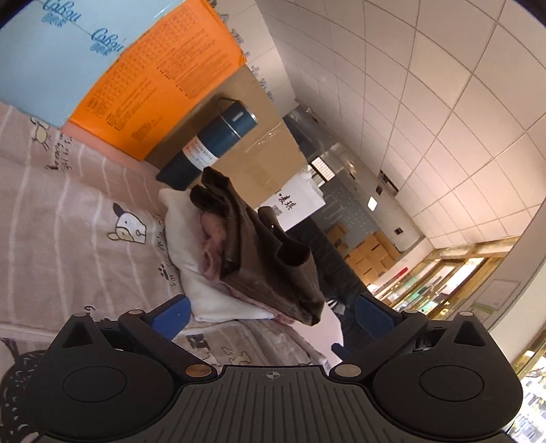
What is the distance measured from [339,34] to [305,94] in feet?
8.318

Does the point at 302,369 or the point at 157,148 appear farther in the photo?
the point at 157,148

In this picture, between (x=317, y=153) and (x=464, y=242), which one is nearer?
(x=464, y=242)

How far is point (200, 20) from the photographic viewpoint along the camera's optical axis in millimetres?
268

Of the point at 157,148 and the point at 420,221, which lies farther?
the point at 420,221

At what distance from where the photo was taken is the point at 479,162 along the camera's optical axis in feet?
6.162

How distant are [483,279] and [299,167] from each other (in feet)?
9.973

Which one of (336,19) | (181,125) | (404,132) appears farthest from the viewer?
(404,132)

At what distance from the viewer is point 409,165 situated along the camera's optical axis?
326.8 centimetres

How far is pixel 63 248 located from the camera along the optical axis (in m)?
0.148

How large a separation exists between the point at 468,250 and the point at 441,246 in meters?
0.979

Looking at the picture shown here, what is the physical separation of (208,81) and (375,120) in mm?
3575

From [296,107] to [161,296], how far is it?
6300 mm

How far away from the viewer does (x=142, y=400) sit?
0.045 m

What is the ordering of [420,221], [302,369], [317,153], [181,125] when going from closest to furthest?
1. [302,369]
2. [181,125]
3. [420,221]
4. [317,153]

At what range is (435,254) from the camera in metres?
4.345

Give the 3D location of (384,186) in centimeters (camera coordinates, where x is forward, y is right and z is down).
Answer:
(488.3, 226.9, -100.0)

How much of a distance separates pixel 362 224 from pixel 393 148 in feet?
6.762

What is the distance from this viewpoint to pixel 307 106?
5.125 meters

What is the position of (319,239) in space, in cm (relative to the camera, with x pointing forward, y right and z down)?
(195.2, 34.5, 3.9)

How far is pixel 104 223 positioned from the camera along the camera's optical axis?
8.10 inches

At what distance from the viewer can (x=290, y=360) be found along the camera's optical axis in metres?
0.314

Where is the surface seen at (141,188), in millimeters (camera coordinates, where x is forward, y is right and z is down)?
(355, -207, -72)
